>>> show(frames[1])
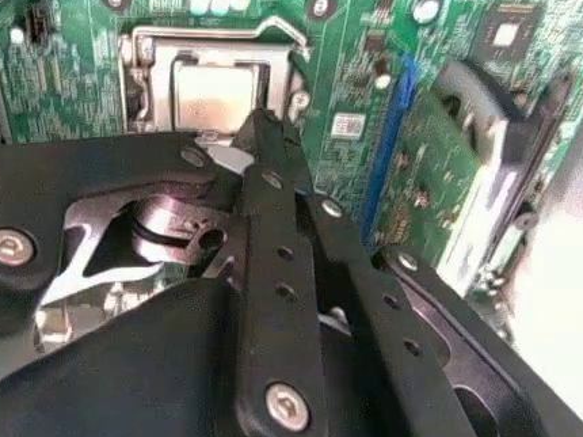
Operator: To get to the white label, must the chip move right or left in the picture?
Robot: left
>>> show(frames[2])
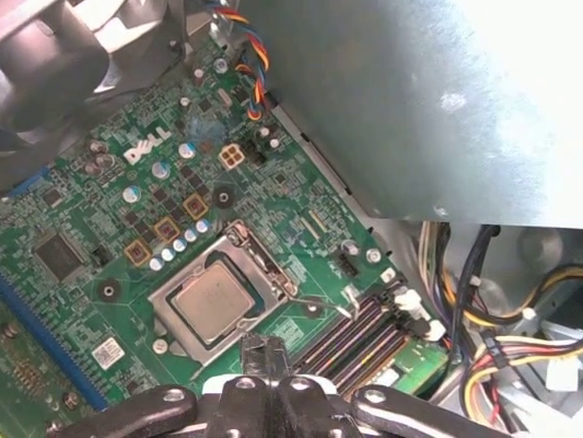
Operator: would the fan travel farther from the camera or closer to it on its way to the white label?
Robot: farther
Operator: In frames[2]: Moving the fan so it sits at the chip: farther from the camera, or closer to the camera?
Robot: farther
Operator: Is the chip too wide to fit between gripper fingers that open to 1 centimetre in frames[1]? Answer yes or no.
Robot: yes
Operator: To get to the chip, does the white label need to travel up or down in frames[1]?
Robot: up
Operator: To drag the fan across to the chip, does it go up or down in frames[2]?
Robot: down
